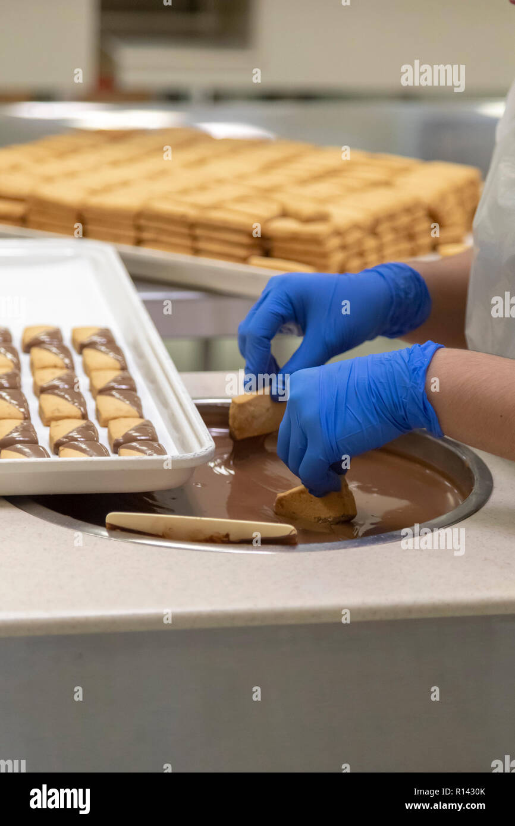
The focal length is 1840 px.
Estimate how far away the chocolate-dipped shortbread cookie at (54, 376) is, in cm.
157.4
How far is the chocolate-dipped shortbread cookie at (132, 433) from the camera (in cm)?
146.6
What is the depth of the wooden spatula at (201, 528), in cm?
135.1
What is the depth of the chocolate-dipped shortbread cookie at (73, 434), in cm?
146.5
